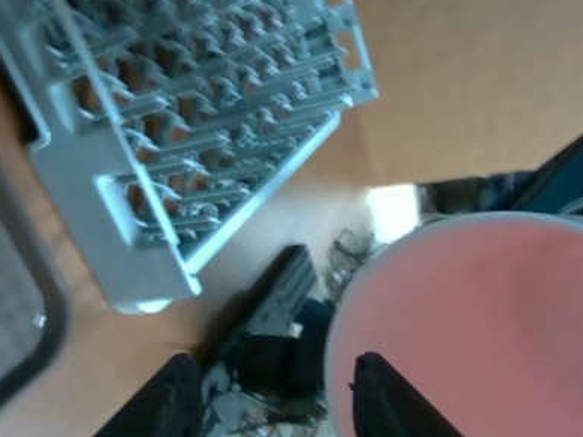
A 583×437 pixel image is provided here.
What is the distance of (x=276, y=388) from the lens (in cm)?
48.5

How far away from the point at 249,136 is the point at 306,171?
6.72 inches

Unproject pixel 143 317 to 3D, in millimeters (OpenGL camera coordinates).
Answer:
(-138, -91, -452)

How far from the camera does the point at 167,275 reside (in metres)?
0.372

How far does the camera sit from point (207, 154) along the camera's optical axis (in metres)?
0.536

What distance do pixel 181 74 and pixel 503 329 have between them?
448mm

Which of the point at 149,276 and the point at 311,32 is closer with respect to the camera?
the point at 149,276

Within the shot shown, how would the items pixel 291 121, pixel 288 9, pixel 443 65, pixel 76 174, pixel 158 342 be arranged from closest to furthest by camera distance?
pixel 76 174 < pixel 158 342 < pixel 291 121 < pixel 288 9 < pixel 443 65

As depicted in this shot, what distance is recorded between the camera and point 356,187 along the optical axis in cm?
89.9

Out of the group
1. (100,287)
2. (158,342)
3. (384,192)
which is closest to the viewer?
(100,287)

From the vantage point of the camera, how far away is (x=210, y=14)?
0.540 metres

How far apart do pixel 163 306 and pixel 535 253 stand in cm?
41.6

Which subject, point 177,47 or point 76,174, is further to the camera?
point 177,47

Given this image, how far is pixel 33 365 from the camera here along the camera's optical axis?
13.94 inches

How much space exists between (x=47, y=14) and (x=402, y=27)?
64.8 centimetres

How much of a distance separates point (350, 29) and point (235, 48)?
0.213 m

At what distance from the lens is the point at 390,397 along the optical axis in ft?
0.243

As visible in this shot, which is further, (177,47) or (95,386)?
(177,47)

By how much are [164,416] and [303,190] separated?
0.666 metres

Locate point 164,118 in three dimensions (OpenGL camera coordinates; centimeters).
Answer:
(-12.4, 9.8, -47.0)

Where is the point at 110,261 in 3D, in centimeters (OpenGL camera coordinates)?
(-14.6, -3.4, -38.9)

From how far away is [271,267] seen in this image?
64.4 centimetres

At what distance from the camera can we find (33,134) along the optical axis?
369 mm
